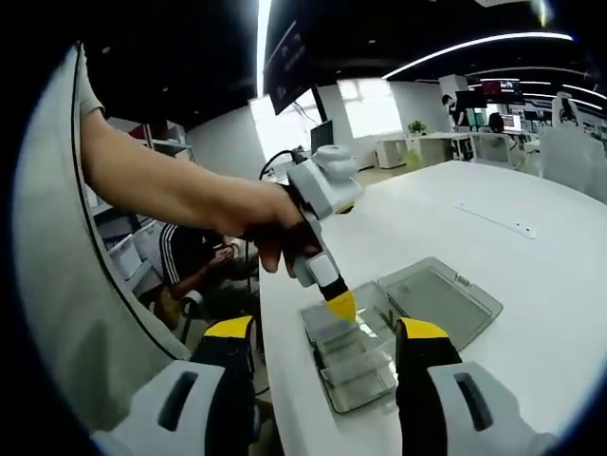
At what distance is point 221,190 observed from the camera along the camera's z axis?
0.174 meters

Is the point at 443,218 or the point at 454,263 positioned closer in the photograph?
the point at 454,263

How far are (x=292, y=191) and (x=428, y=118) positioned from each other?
609.1cm

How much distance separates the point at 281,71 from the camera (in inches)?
30.31

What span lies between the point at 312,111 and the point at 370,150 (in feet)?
5.778

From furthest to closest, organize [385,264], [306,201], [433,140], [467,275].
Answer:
[433,140] > [385,264] > [467,275] > [306,201]

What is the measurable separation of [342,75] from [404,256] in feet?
16.517

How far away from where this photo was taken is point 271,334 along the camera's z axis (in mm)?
293

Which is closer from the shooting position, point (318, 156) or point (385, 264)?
point (318, 156)

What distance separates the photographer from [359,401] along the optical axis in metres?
0.162

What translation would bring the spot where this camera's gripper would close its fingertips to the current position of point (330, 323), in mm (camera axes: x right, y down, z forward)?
(5, 85, 157)

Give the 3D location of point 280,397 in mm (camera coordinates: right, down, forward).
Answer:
(-50, 211, 186)

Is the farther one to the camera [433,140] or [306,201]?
[433,140]

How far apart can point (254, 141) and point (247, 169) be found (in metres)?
0.641

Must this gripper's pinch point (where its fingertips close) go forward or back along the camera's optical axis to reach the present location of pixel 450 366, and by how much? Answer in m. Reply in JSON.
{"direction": "back", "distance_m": 0.077}

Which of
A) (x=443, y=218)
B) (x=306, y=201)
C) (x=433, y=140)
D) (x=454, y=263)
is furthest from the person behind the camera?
(x=433, y=140)

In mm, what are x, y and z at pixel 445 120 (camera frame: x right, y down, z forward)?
(3742, -3318, 4424)

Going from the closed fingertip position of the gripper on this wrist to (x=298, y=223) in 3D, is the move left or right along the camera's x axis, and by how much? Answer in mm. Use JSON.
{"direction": "left", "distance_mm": 32}

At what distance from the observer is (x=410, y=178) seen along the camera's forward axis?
2.875 ft

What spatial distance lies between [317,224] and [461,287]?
23.4 centimetres

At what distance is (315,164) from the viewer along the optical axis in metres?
0.203

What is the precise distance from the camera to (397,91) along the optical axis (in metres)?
4.085

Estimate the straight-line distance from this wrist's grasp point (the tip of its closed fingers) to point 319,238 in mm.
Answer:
81

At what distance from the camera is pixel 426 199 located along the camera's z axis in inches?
23.68

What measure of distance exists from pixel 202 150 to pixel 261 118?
1489 millimetres

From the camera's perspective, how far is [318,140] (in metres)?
1.012

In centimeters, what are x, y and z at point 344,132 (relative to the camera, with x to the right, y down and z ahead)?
(60.0, -236.5, 435.9)
